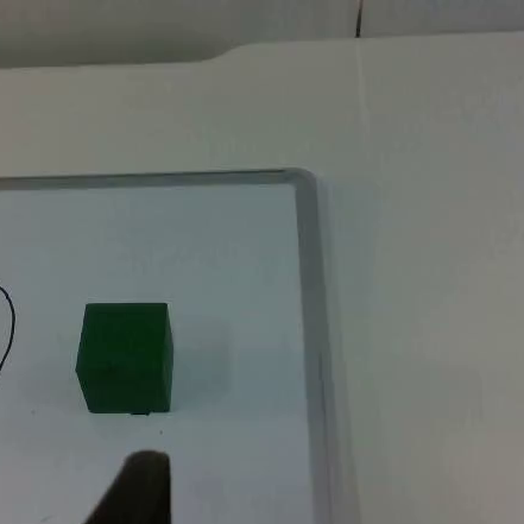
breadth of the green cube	56 millimeters.
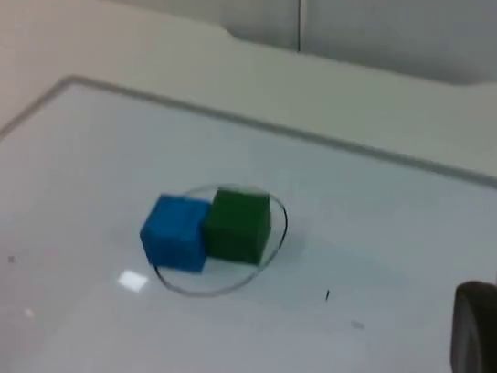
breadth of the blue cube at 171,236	50 millimeters.
